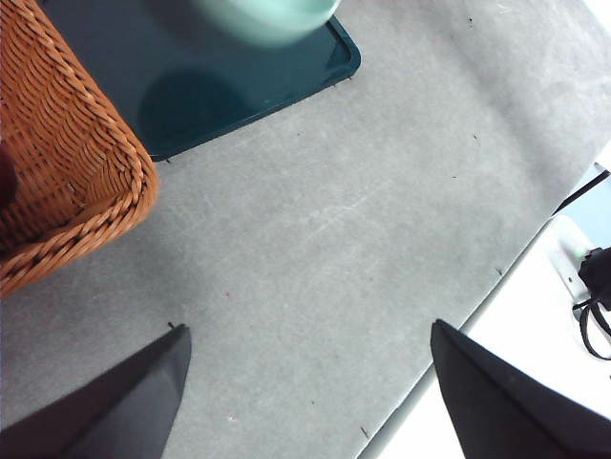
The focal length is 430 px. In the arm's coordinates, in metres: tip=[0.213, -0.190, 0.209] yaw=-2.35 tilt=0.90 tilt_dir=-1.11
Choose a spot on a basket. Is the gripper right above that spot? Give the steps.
Basket: pixel (67, 154)
Spot straight below the gripper: (203, 403)
Offset right in the picture ≈ -0.107 m
Offset up in the picture ≈ 0.138 m
Picture right, in the arm's axes = (cos(yaw), sin(yaw)) = (cos(-2.35), sin(-2.35)) = (-0.703, -0.711)
Picture up, in the arm's axes = (-sin(yaw), cos(yaw)) = (0.711, -0.703)
Move = offset right × picture right + offset up × picture up = -0.107 × (-0.703, -0.711) + 0.138 × (0.711, -0.703) = (0.173, -0.021) m
Goal = tip + move = (0.213, -0.190) + (0.173, -0.021) = (0.386, -0.211) m
Length of the move = √(0.173² + (-0.021)²) = 0.174 m
Lined up (within 0.02 m)? 0.174 ≥ 0.02, so no
